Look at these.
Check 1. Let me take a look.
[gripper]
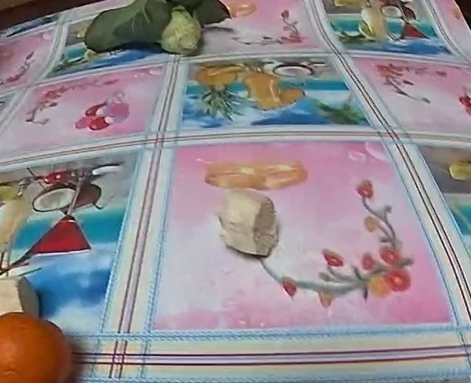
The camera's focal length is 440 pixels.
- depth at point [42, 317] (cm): 15.9
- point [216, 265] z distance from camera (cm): 17.7
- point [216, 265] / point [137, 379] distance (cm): 5.9
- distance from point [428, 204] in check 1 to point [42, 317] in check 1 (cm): 18.7
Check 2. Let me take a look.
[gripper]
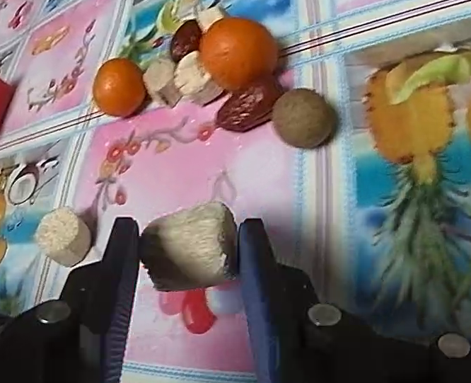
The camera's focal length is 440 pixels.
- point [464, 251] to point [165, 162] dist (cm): 13.0
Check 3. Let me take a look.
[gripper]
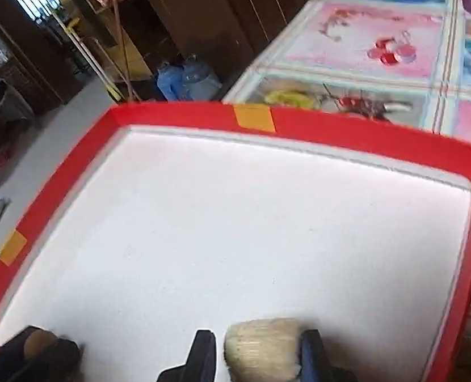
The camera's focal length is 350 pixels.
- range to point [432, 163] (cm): 13.7
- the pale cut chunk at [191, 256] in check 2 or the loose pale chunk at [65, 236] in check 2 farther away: loose pale chunk
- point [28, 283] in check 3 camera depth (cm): 20.5
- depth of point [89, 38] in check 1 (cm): 39.7
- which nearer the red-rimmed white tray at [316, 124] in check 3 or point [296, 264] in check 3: point [296, 264] in check 3
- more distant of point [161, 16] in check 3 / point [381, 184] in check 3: point [161, 16] in check 3
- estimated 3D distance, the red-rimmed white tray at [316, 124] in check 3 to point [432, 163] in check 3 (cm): 5.8
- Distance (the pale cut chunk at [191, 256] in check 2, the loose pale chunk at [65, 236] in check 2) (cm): 9.0
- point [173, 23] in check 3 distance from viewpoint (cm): 143.0
